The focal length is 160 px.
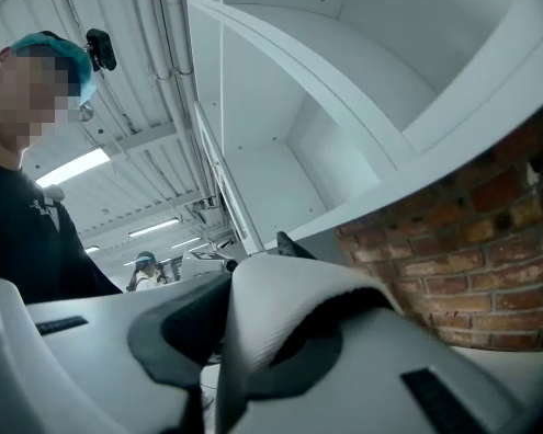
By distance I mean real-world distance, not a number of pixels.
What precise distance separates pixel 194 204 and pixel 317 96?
389.3cm

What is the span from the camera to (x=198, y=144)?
5.306 ft

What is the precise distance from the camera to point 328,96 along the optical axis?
0.099 metres

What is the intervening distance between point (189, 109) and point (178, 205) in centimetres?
250.6

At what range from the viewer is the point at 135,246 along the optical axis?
3.394 meters

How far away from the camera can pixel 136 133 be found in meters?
1.362

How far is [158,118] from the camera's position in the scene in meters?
1.375

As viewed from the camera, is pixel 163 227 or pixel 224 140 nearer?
pixel 224 140

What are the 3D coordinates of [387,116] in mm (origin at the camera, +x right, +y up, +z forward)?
(66, 52, 74)

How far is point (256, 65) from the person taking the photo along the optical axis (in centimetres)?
24.3

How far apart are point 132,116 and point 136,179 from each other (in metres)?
1.234

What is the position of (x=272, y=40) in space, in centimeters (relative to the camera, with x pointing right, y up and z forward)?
(0.9, 16.1, 10.3)

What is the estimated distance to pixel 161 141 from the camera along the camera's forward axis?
1.476m

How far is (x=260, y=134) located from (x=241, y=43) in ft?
0.944

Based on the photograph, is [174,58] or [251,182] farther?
[174,58]

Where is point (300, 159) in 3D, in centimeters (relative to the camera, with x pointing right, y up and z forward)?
(10.2, 19.5, 55.0)

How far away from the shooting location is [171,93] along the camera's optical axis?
2.917ft

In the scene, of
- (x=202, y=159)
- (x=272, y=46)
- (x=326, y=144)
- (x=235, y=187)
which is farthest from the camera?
(x=202, y=159)

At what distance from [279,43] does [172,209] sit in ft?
12.138

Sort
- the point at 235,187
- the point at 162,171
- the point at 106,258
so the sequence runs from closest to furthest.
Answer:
the point at 235,187
the point at 162,171
the point at 106,258

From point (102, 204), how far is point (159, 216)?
121.8 cm

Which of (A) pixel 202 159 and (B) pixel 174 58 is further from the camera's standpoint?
(A) pixel 202 159

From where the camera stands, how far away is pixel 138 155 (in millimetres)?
1681
